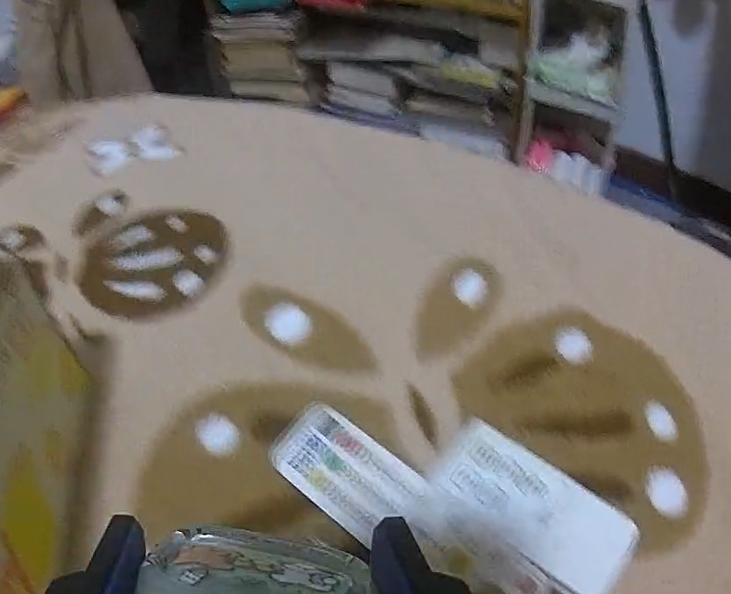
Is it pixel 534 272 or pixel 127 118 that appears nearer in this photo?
pixel 534 272

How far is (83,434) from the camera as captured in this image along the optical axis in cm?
26.9

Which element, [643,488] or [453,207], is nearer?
[643,488]

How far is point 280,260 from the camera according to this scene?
1.200 ft

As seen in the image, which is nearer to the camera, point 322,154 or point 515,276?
point 515,276

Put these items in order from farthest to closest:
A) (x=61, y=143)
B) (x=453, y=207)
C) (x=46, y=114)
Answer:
(x=46, y=114) → (x=61, y=143) → (x=453, y=207)

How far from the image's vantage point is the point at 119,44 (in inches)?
42.04

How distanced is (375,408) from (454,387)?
48 millimetres

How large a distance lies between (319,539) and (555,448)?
5.31 inches

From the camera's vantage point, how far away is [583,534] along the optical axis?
0.743 feet

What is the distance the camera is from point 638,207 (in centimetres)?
121.0

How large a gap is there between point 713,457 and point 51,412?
14.75 inches

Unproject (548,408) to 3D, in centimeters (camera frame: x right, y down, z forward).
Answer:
(10.5, 5.8, 29.0)

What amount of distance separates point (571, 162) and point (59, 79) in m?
1.159

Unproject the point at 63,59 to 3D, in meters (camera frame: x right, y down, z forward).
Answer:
(-0.661, -0.593, 1.040)

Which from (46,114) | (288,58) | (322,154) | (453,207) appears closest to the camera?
(453,207)

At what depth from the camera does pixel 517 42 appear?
3.225ft

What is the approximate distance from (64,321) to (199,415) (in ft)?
0.427

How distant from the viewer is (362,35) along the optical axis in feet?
3.587

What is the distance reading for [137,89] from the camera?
45.31 inches

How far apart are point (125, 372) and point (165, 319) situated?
4.4cm

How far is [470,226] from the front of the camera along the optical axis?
402 mm

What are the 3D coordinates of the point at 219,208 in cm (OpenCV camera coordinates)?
(-11.1, -7.1, 40.7)
